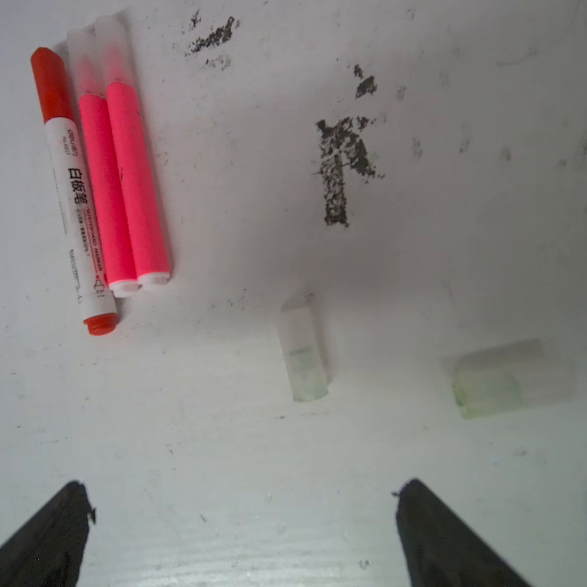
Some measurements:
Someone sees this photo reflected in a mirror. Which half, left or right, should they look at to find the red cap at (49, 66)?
right
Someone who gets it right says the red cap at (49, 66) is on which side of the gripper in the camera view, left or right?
left
